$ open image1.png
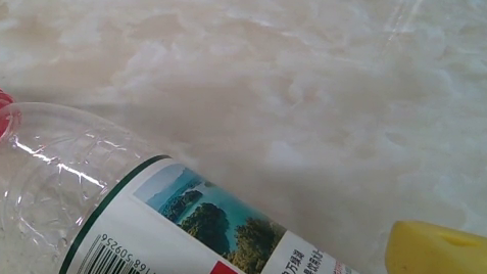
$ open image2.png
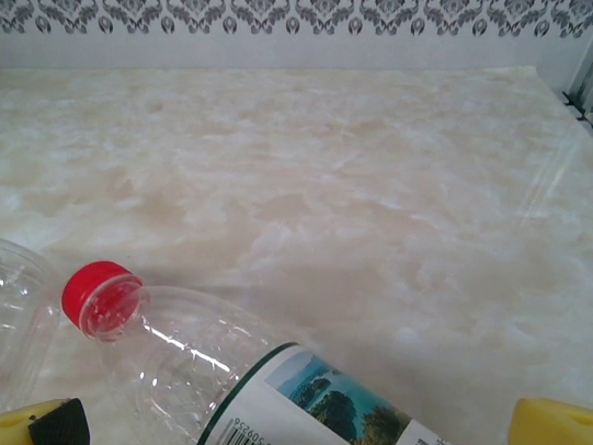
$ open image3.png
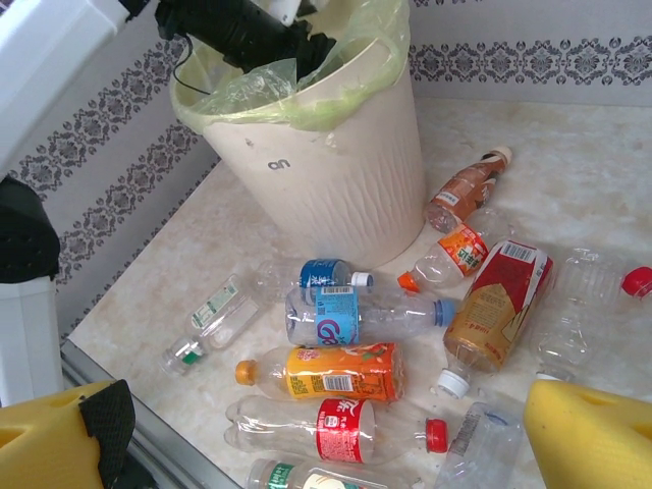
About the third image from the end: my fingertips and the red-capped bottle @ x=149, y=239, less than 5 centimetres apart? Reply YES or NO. YES
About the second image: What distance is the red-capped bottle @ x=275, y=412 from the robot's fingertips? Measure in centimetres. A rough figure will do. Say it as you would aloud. four centimetres
